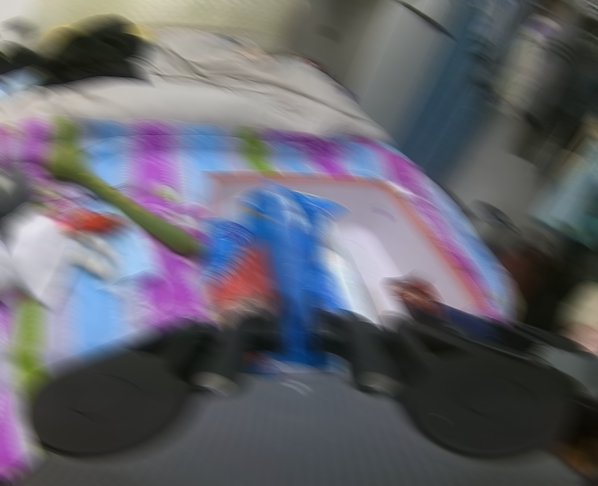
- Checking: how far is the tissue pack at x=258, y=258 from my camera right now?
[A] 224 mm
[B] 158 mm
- [B] 158 mm
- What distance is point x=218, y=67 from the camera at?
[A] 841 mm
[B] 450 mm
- [A] 841 mm
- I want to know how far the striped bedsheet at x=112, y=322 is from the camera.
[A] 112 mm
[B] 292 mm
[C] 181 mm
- [B] 292 mm
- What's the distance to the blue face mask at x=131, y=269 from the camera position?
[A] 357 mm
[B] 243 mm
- [A] 357 mm
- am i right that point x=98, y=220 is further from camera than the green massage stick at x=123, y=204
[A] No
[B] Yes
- [A] No
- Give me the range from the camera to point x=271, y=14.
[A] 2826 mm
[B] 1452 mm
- [B] 1452 mm
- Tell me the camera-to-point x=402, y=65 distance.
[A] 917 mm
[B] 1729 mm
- [B] 1729 mm
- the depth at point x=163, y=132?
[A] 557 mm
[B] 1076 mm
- [A] 557 mm
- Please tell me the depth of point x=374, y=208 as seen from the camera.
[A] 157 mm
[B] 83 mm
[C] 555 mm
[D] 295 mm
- [C] 555 mm
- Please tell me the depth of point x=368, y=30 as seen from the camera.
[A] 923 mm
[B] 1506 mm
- [B] 1506 mm
